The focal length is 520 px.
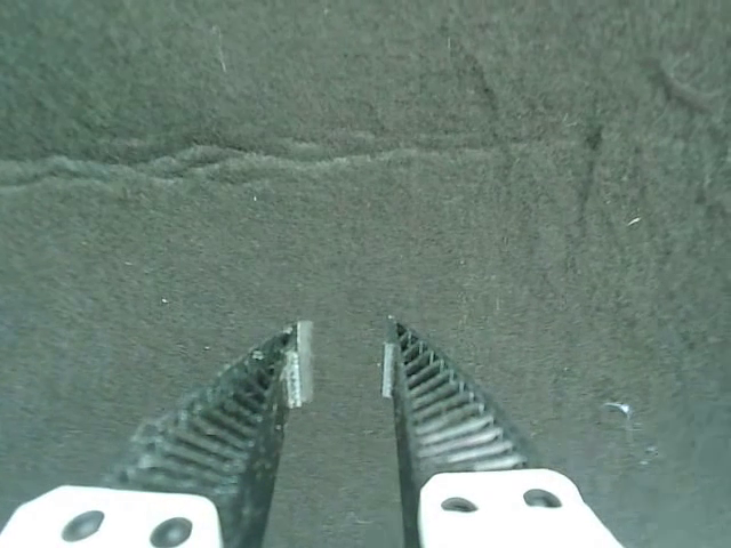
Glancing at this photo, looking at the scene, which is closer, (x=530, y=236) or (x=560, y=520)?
(x=560, y=520)

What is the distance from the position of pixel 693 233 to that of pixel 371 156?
112mm

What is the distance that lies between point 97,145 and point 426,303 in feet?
0.385

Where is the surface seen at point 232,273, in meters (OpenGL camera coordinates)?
(-0.041, -0.002, -0.175)

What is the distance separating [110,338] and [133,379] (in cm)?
1.7

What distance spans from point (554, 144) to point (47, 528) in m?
0.162

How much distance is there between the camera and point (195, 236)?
0.170m

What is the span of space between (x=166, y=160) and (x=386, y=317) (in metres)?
0.090

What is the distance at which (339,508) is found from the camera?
0.208 m

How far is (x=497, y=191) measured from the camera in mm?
172

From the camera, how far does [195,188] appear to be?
0.539ft

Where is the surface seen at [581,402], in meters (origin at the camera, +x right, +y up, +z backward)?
(0.088, -0.052, -0.200)

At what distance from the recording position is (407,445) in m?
0.091

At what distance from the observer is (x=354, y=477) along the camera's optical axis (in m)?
0.203

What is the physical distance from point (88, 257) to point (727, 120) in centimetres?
20.8

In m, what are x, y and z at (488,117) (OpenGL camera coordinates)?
(0.043, 0.047, -0.164)

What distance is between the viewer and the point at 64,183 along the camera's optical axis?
160 mm

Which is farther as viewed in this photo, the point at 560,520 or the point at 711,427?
the point at 711,427

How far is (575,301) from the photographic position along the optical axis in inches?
7.30

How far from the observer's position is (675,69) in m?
0.159
